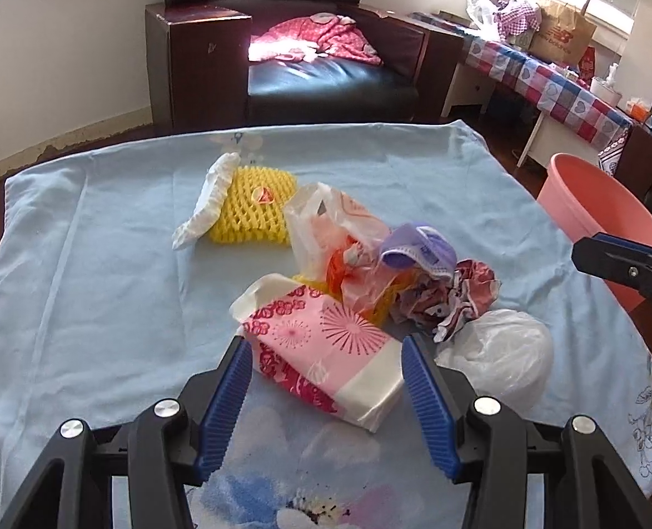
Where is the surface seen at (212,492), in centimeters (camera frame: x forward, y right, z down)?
(12.8, -5.3, 10.7)

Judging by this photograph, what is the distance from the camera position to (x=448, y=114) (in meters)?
1.690

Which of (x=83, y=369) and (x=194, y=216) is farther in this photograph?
(x=194, y=216)

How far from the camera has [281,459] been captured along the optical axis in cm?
14.5

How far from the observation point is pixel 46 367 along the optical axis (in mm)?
145

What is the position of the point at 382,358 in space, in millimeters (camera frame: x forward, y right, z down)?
(149, 26, 43)

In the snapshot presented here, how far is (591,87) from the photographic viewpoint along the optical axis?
1064mm

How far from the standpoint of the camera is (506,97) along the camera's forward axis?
1751mm

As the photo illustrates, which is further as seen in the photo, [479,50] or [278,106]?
[479,50]

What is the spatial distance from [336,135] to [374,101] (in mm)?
658

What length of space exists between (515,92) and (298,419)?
5.583ft

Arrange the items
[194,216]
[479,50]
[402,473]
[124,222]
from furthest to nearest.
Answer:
[479,50]
[124,222]
[194,216]
[402,473]

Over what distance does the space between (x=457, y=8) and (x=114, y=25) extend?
1883mm

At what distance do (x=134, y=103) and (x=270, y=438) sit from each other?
147.3cm

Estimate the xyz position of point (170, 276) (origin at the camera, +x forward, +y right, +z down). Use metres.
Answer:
(0.206, -0.101, 0.008)

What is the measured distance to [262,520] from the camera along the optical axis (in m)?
0.122

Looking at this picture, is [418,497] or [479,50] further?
[479,50]

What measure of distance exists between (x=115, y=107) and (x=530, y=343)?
5.038 feet

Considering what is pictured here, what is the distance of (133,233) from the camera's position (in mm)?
225

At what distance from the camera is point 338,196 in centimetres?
18.5

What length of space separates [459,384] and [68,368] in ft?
0.652

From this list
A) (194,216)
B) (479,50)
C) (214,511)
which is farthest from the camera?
(479,50)

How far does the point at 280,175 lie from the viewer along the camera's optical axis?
0.266 metres
